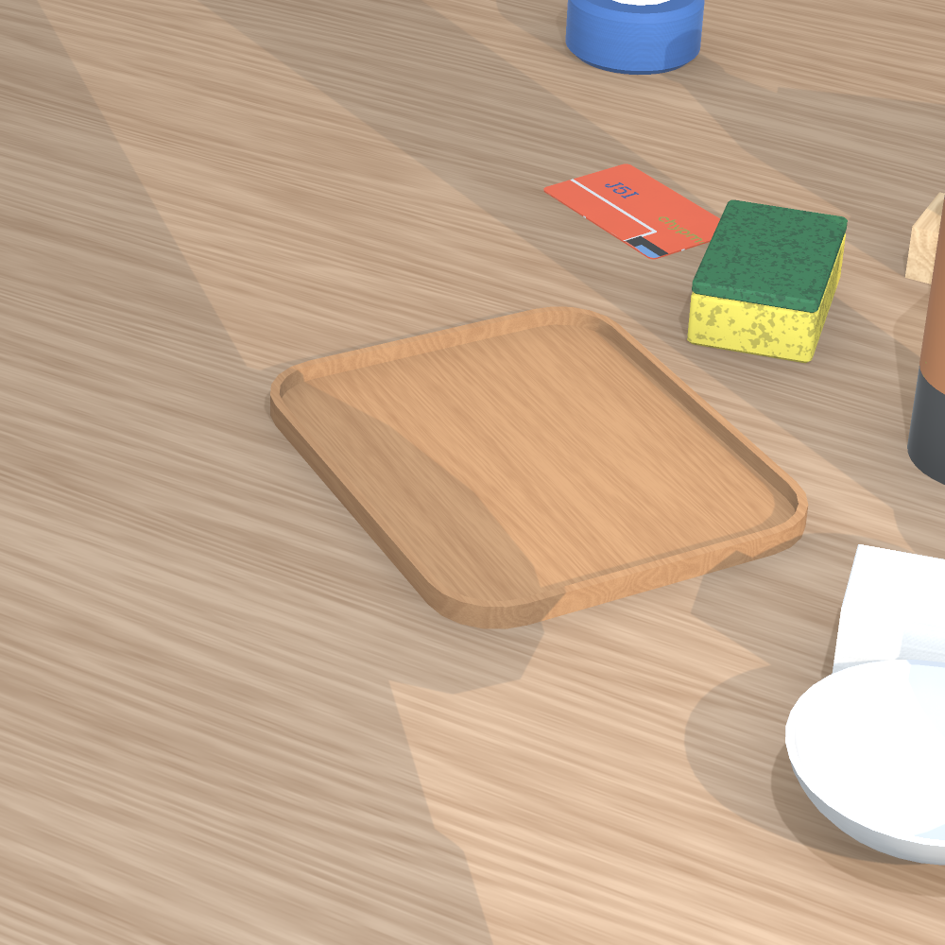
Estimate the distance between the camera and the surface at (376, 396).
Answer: 107.7 centimetres
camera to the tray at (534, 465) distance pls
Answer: 103.6 centimetres
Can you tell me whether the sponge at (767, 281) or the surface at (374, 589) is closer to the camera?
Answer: the surface at (374, 589)
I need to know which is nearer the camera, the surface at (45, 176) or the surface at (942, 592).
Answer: the surface at (942, 592)
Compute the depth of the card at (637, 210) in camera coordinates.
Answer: 123.5 centimetres
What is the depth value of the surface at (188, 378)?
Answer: 109.0 centimetres
